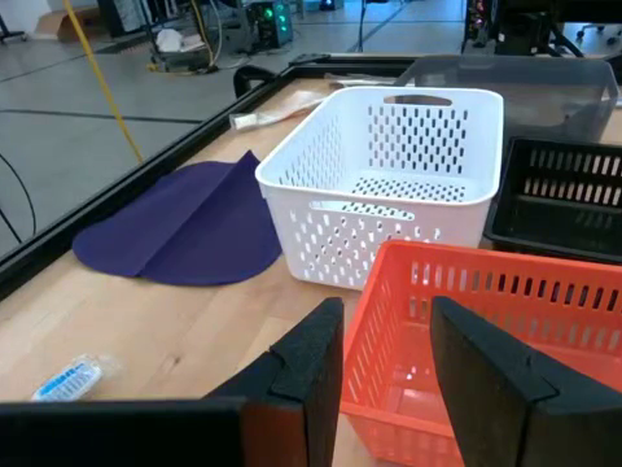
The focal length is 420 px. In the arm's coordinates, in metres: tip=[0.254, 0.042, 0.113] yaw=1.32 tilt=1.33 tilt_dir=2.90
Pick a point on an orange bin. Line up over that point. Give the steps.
Orange bin: pixel (537, 324)
Where the gripper would land: below the picture
Offset right in the picture ≈ 0.093 m
Offset up in the picture ≈ 0.089 m
Picture right, in the arm's axes = (cos(yaw), sin(yaw)) = (cos(1.32), sin(1.32)) = (0.248, 0.969)
Picture up, in the arm's axes = (-sin(yaw), cos(yaw)) = (-0.969, 0.248)
Move = offset right * picture right + offset up * picture up = 0.093 * (0.248, 0.969) + 0.089 * (-0.969, 0.248) = (-0.063, 0.112) m
Target = tip + move = (0.254, 0.042) + (-0.063, 0.112) = (0.191, 0.154) m
Distance to move = sqrt((-0.063)^2 + 0.112^2) = 0.129 m
Already lined up (within 0.02 m)? 0.129 >= 0.02, so no
